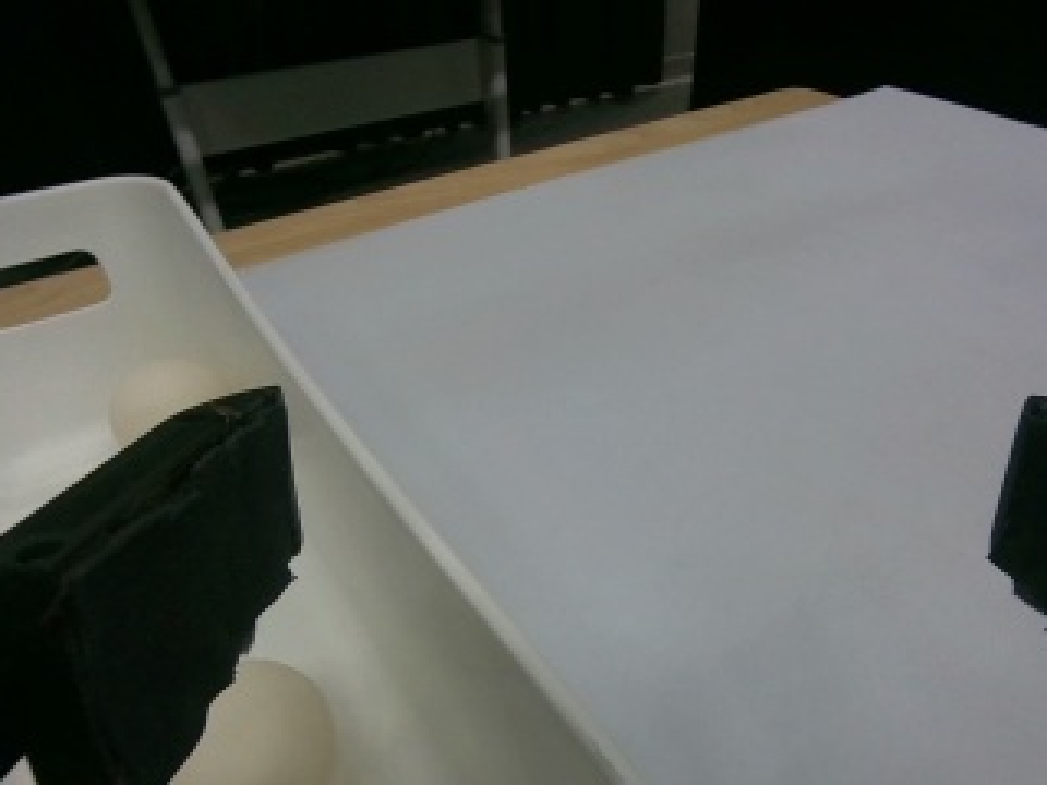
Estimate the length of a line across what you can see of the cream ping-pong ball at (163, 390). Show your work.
Real span ≈ 3.8 cm
Edge pixels: (110, 417), (206, 369)
Apparent span = √((206 - 110)² + (417 - 369)²) = 107 px
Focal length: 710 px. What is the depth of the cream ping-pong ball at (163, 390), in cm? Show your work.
Depth = focal length × real span / apparent span = 710 × 3.8 / 107 = 25.2 cm
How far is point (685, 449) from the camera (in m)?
0.274
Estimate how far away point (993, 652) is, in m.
0.207
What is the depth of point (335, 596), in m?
0.213
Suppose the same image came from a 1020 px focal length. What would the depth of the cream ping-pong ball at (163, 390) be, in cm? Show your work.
Depth = focal length × real span / apparent span = 1020 × 3.8 / 107 = 36.2 cm
